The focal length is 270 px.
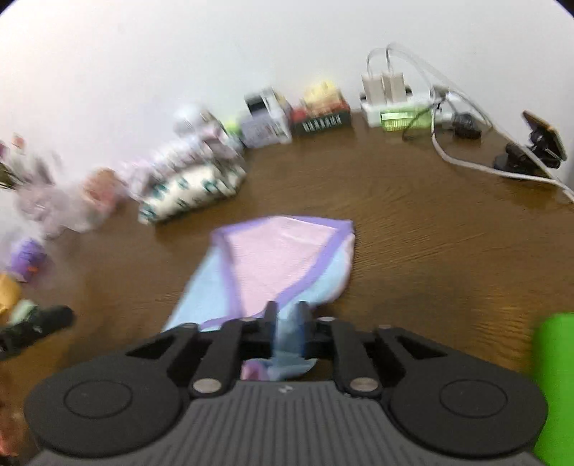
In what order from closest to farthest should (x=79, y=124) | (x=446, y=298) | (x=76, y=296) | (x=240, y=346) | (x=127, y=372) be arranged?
(x=127, y=372), (x=240, y=346), (x=446, y=298), (x=76, y=296), (x=79, y=124)

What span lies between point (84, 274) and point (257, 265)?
364 millimetres

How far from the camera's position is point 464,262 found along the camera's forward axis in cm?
18.1

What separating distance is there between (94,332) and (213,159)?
282 millimetres

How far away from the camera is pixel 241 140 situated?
1.684 feet

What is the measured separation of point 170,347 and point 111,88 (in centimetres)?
71.7

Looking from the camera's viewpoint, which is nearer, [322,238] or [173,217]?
[322,238]

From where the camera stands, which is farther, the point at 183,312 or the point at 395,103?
the point at 395,103

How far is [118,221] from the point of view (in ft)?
1.611

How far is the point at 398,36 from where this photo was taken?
1.283ft

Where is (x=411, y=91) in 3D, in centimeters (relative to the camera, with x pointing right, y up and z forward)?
(25.7, 31.8, 44.9)

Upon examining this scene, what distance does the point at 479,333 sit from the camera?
138 millimetres

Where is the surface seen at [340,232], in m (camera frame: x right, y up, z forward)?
(0.049, 0.011, 0.246)

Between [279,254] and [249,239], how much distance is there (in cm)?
4.8

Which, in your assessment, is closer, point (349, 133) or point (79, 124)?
point (349, 133)

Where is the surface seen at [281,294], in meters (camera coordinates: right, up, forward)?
(-0.005, -0.040, 0.214)

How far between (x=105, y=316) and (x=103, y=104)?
574 mm

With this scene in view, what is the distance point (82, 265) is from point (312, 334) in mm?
519

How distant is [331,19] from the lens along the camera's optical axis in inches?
15.23

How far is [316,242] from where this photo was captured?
0.813 ft

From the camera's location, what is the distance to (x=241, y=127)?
19.33 inches

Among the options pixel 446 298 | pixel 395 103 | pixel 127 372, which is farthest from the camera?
pixel 395 103

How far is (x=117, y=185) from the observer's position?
56.9 cm
